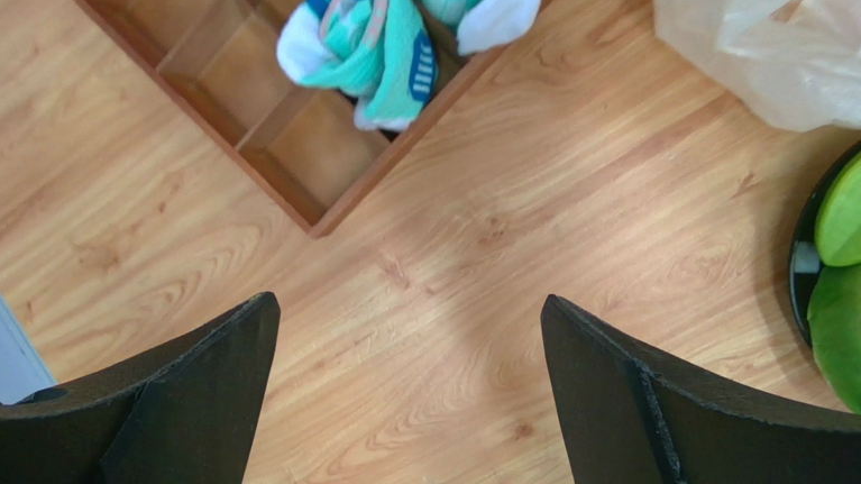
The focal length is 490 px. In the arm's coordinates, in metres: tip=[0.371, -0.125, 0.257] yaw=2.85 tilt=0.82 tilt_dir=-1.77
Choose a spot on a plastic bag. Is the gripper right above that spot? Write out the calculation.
Plastic bag: at (798, 81)
Spot straight below the gripper: (443, 250)
Error right in the image ≈ 0.212 m
Error up in the image ≈ 0.110 m
Image right, in the arm's axes = (cos(yaw), sin(yaw)) = (cos(2.85), sin(2.85)) = (-0.958, 0.287)
Image up, in the arm's axes = (-sin(yaw), cos(yaw)) = (-0.287, -0.958)
Move = error right · image right + error up · image up = 0.212 · (-0.958, 0.287) + 0.110 · (-0.287, -0.958) = (-0.235, -0.045) m
Goal = tip + move = (0.371, -0.125) + (-0.235, -0.045) = (0.136, -0.170) m
Distance to move = √((-0.235)² + (-0.045)²) = 0.239 m
Lined up (within 0.02 m)? 0.239 ≥ 0.02, so no
